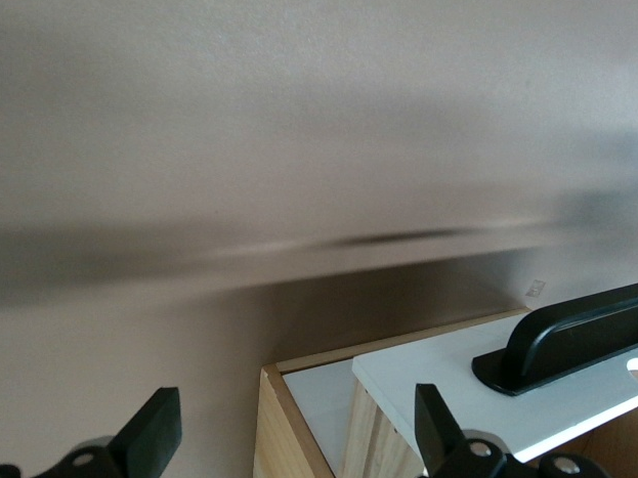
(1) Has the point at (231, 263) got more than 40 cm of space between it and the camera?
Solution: No
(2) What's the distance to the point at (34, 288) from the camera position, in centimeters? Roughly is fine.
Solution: About 23 cm
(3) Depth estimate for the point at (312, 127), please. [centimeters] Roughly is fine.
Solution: About 27 cm
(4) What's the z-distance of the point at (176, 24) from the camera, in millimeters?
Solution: About 213 mm
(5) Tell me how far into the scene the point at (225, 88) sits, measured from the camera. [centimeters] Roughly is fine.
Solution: About 24 cm
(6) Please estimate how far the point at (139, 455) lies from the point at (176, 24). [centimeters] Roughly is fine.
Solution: About 21 cm
